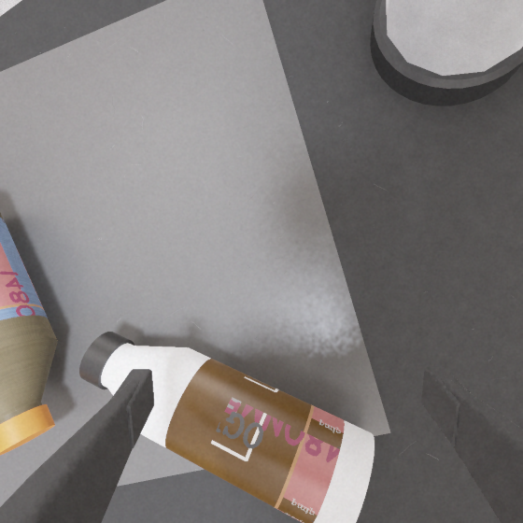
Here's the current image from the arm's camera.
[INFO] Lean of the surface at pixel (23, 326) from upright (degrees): 12°
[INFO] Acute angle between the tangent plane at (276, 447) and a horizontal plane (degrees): 20°
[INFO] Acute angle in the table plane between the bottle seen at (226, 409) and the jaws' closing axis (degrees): 22°
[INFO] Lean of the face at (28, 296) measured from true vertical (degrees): 10°
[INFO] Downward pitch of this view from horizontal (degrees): 77°
